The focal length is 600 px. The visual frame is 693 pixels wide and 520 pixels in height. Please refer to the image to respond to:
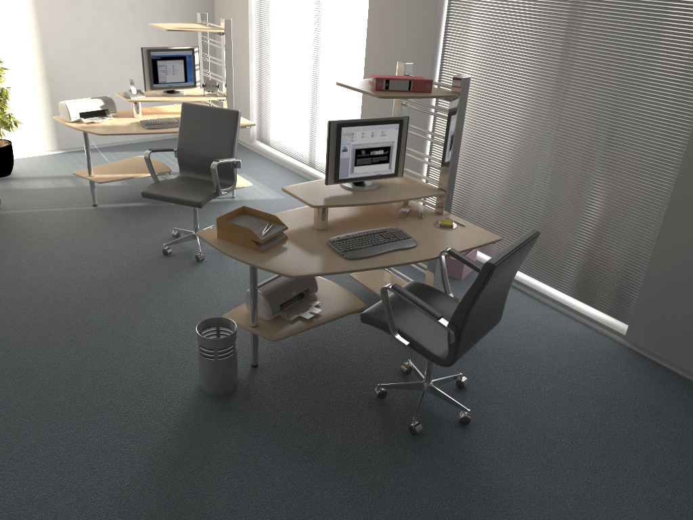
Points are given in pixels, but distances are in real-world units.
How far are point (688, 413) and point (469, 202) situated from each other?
7.05 feet

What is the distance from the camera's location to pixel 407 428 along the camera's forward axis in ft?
10.1

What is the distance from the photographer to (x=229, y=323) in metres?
3.22

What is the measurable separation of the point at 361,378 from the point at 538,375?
1.05 m

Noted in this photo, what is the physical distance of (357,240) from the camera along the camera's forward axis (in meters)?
3.26

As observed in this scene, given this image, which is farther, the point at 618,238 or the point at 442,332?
the point at 618,238

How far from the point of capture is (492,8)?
164 inches

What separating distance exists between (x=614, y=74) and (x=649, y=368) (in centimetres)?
179

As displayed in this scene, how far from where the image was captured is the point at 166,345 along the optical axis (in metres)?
3.58

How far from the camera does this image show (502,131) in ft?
14.3

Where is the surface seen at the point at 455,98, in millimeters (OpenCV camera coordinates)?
(620, -921, 3425)

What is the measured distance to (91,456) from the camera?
2779 millimetres

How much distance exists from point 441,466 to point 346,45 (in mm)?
4119

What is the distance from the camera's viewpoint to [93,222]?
5.05 meters

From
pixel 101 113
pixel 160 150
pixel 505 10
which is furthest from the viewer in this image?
pixel 101 113

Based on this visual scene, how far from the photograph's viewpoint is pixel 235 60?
6.98 m

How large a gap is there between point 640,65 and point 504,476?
8.00 ft

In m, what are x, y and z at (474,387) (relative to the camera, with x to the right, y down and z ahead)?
(0.72, 0.72, 3.40)

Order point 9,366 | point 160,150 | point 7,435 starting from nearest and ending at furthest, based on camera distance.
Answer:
point 7,435 → point 9,366 → point 160,150

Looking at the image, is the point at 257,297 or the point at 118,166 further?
the point at 118,166

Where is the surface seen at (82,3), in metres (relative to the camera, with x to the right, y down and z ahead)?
(-2.72, -2.65, 6.20)

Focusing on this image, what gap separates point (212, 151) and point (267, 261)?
1.85 metres
